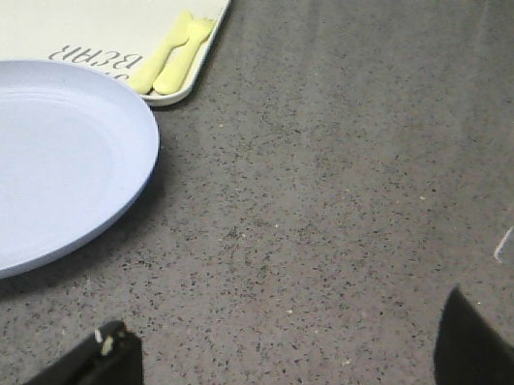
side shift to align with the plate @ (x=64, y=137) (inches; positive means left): +6.8
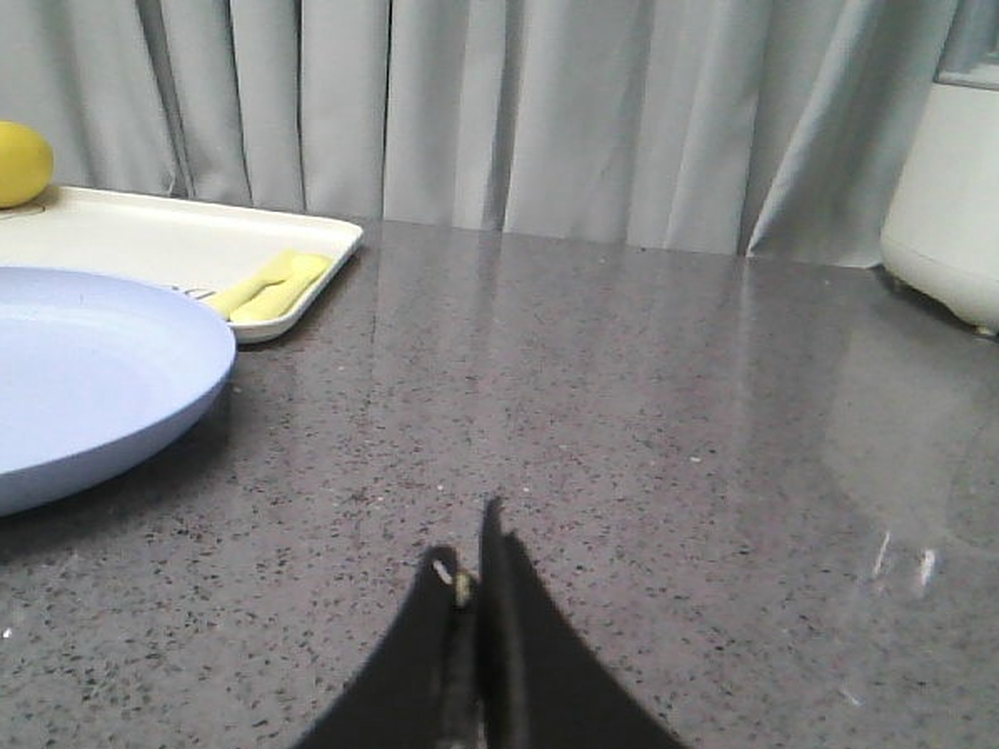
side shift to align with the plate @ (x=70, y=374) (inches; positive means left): +7.1
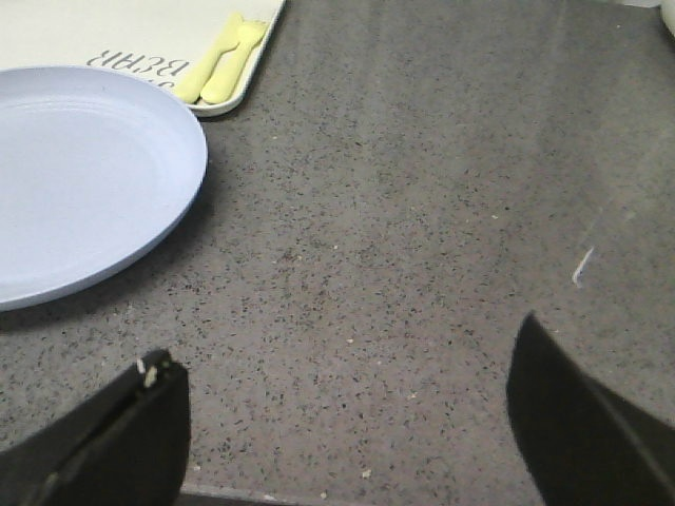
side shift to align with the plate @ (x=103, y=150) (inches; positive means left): +6.8
